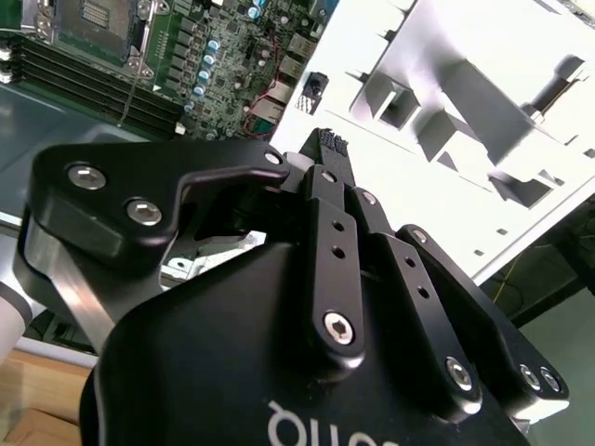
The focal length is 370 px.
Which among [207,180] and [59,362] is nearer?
[207,180]

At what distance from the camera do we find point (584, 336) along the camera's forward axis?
1563mm

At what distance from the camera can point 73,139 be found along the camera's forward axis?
1.025 feet

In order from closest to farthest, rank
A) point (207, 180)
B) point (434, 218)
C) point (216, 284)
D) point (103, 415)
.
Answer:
point (103, 415) → point (216, 284) → point (207, 180) → point (434, 218)

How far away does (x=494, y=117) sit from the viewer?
9.68 inches

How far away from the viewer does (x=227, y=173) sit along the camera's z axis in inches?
4.00

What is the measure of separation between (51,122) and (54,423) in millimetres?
1120

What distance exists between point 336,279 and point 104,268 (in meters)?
0.048

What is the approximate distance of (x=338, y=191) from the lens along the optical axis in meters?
0.125

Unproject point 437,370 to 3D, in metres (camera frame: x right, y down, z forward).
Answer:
(0.028, 0.030, 0.073)

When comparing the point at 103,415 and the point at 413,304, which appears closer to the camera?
the point at 103,415

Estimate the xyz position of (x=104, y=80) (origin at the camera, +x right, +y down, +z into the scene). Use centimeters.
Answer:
(-16.6, -12.3, 31.8)

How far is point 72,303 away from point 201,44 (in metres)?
0.276

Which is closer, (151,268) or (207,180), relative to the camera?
(151,268)

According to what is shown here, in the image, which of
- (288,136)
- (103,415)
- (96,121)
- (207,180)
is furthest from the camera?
(96,121)

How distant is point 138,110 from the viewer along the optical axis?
0.335 meters

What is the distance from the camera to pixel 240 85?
318 millimetres

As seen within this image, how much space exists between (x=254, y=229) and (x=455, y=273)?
0.214 ft

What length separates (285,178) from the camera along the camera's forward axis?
0.121 m

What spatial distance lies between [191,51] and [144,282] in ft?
0.910

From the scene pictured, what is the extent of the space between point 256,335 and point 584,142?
42.9 centimetres

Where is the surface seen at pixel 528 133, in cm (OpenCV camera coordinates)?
(13.2, -5.0, 20.7)

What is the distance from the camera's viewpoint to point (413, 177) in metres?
0.397
